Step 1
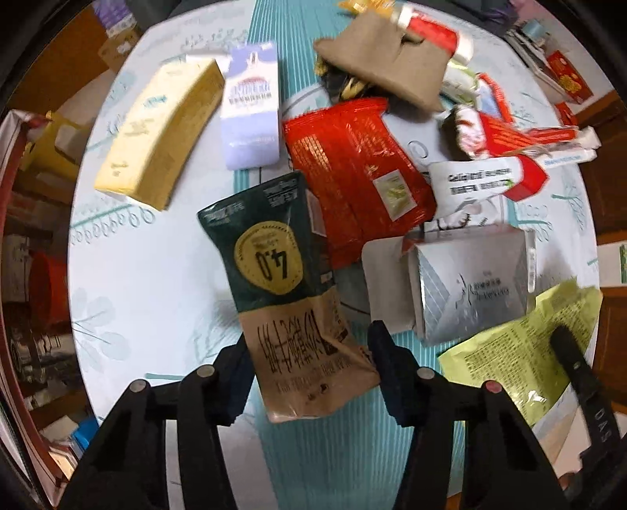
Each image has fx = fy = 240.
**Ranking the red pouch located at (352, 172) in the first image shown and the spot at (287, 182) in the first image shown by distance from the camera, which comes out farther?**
red pouch located at (352, 172) in the first image shown

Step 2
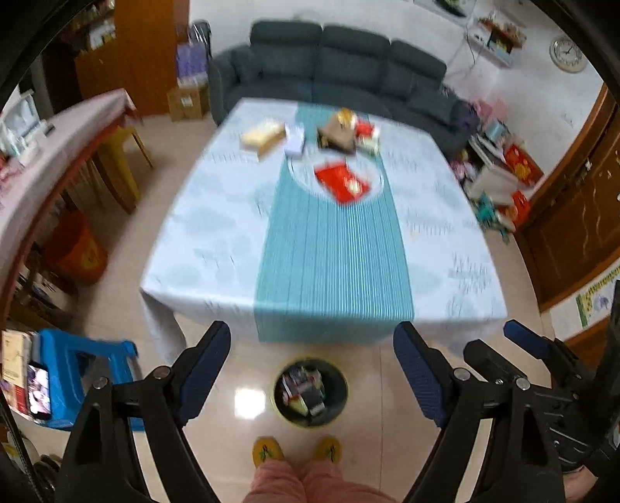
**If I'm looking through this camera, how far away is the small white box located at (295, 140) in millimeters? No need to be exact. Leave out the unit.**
455

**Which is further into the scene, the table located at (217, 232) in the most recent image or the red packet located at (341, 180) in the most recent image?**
red packet

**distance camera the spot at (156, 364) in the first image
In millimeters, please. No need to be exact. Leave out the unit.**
130

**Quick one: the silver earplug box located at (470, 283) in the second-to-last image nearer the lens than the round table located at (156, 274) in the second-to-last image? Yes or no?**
yes

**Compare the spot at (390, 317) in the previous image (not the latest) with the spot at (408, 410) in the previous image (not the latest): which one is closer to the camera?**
spot at (408, 410) in the previous image (not the latest)

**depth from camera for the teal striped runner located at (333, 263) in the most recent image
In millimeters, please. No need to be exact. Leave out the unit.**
352

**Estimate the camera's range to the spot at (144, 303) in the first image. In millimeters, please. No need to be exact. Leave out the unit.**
133

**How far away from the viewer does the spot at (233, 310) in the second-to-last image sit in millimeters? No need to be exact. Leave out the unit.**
134

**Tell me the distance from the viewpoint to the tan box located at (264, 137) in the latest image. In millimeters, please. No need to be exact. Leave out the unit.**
436

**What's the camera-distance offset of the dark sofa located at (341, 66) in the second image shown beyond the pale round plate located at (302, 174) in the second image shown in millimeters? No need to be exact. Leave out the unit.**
1033

